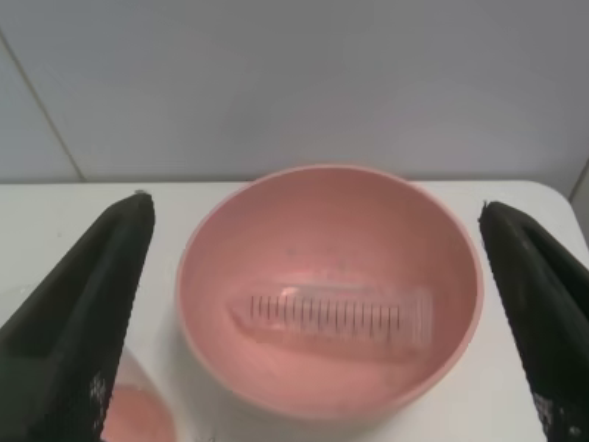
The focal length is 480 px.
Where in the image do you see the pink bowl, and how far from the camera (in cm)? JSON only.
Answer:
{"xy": [327, 202], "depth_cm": 30.0}

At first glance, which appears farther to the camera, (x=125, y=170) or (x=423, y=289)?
(x=125, y=170)

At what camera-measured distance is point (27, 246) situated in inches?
14.35

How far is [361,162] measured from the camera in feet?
1.23

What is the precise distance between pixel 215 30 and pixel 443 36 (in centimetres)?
14.0

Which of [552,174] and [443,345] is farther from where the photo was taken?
[552,174]

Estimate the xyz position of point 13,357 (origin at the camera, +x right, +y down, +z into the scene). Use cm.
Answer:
(-4.6, 2.2, 7.5)

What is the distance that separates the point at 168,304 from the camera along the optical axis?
31.9 cm

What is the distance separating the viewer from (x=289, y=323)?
0.908ft

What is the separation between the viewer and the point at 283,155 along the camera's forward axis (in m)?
0.37

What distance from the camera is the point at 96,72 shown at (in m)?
0.33

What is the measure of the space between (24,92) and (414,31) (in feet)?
0.90

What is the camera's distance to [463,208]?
360mm

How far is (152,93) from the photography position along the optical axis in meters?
0.34

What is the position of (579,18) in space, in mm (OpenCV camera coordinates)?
(164, -117, 284)

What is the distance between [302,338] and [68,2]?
0.25 metres

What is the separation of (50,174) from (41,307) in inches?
14.54

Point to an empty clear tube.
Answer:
(342, 316)

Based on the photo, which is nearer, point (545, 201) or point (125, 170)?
point (545, 201)
